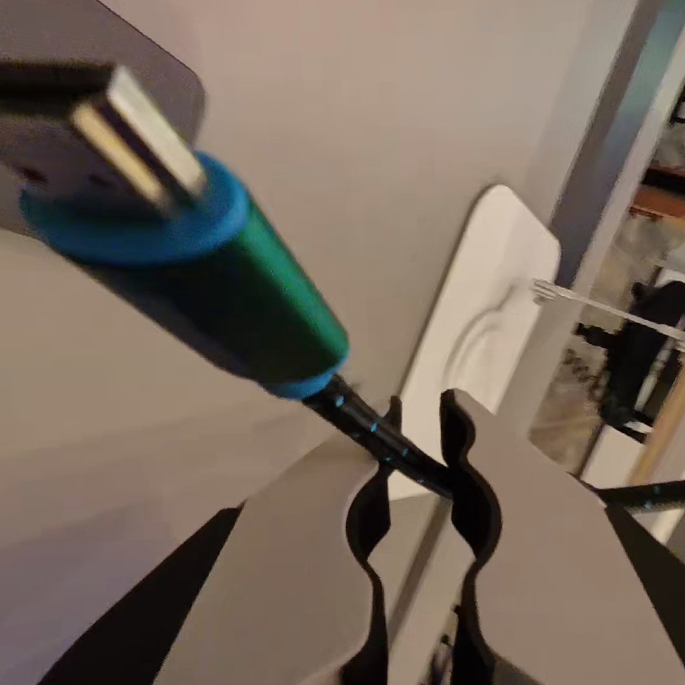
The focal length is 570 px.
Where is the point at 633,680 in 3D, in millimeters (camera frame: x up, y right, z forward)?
(-40, 35, 57)

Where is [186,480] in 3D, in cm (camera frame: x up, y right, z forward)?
(-6.5, -6.8, 25.9)

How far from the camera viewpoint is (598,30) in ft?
1.316

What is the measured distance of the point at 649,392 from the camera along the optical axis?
2.075m

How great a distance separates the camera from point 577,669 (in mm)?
59

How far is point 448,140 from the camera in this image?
318 millimetres

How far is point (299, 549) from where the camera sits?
84 millimetres

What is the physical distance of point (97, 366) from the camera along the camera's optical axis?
0.212 m

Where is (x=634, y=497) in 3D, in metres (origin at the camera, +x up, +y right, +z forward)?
(-0.033, 0.062, 0.108)

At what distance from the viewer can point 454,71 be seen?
0.304 metres

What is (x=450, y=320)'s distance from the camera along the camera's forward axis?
38.0cm

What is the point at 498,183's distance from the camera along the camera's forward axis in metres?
0.373
